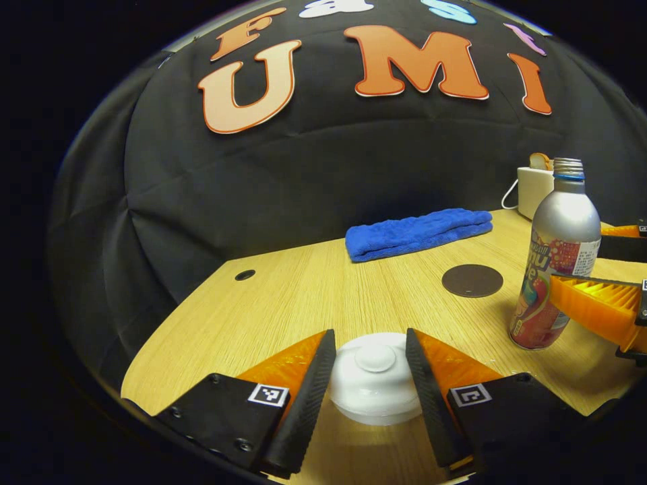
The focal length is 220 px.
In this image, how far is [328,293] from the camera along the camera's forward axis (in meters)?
0.358

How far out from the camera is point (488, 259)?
307 millimetres

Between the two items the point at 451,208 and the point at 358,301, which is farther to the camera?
the point at 451,208

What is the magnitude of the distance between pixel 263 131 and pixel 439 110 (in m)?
0.427

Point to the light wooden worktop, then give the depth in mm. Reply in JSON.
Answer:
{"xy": [312, 296], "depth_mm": 359}

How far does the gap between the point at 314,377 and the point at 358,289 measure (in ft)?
0.877

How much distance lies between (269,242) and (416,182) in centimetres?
43.9

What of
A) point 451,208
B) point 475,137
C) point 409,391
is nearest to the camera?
point 409,391

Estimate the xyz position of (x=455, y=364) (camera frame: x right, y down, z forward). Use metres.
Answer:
(0.060, 0.067, 0.076)

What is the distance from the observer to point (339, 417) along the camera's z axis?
12.3 centimetres

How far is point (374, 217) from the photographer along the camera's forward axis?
56.5cm

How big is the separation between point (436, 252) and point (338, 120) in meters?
0.403

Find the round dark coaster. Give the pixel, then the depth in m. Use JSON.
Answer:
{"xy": [472, 280], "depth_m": 0.267}

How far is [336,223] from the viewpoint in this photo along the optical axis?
585 mm

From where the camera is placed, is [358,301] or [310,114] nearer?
[358,301]

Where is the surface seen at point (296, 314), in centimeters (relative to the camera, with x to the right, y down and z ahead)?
(-4.4, 12.2, 31.5)

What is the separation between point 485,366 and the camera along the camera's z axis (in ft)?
0.220

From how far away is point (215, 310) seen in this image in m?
0.371

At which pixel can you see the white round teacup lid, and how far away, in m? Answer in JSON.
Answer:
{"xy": [375, 369], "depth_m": 0.106}

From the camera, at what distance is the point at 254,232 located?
24.01 inches
